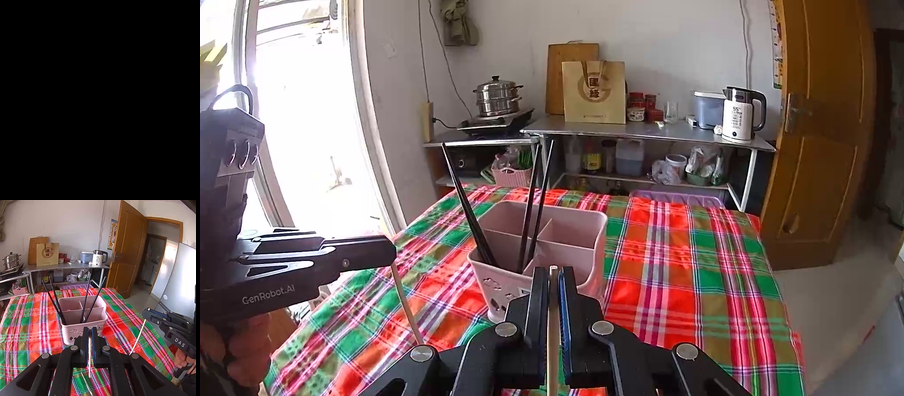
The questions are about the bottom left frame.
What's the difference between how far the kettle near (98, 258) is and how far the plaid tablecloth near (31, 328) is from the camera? 89.5 centimeters.
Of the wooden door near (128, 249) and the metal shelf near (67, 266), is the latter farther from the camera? No.
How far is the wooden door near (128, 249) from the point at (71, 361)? 166.8 centimeters.
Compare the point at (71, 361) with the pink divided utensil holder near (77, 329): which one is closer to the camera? The point at (71, 361).
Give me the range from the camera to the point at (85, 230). 127.3 centimeters.
